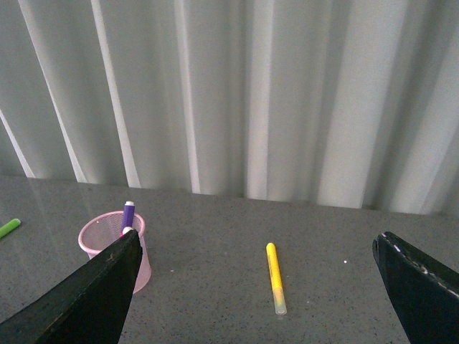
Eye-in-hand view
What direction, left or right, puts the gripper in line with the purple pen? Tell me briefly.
Going by the photo, left.

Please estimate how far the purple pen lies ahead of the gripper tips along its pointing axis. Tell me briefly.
Something like 260 millimetres.

